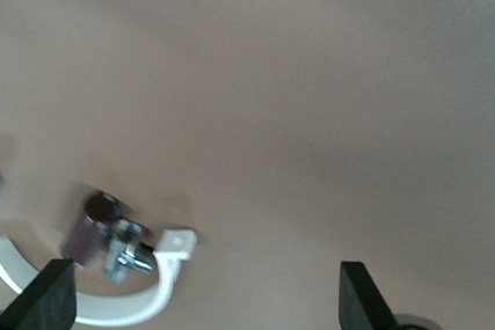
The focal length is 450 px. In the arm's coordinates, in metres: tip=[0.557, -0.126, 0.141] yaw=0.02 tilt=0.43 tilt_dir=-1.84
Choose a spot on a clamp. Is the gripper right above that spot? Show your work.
Clamp: at (122, 303)
Spot straight below the gripper: (247, 103)
Error right in the picture ≈ -0.115 m
Error up in the picture ≈ -0.209 m
Picture right, in the arm's axes = (cos(yaw), sin(yaw)) = (cos(0.02), sin(0.02)) = (1.000, 0.020)
Picture up, in the arm's axes = (-sin(yaw), cos(yaw)) = (-0.020, 1.000)
Move = error right × picture right + error up × picture up = -0.115 × (1.000, 0.020) + (-0.209) × (-0.020, 1.000) = (-0.111, -0.211) m
Goal = tip + move = (0.557, -0.126) + (-0.111, -0.211) = (0.446, -0.337) m
Distance to move = √((-0.111)² + (-0.211)²) = 0.238 m
Lined up (within 0.02 m)? 0.238 ≥ 0.02, so no
